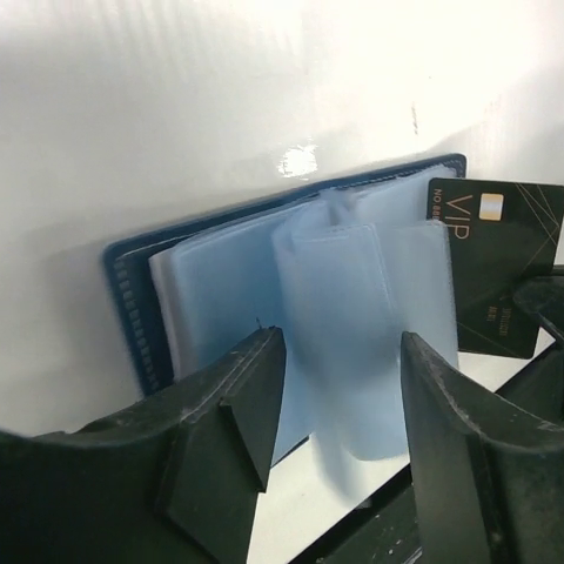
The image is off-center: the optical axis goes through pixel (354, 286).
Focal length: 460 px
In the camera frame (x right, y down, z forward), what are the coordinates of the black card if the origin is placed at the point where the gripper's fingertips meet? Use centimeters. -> [6.8, -4.0, 3.7]
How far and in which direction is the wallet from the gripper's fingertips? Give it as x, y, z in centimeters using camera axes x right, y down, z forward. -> [0.2, -2.2, 0.0]
